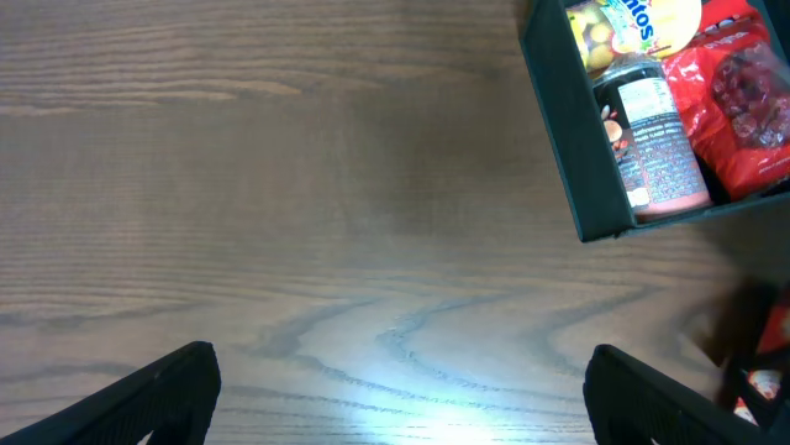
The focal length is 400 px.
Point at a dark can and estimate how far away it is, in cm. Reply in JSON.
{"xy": [651, 147], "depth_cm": 24.9}
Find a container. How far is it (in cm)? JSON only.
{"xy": [605, 218], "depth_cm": 27.0}
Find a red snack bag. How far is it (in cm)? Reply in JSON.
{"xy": [728, 78], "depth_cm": 27.7}
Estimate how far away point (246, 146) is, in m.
0.350
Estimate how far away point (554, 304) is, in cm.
31.1
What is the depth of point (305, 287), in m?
0.329
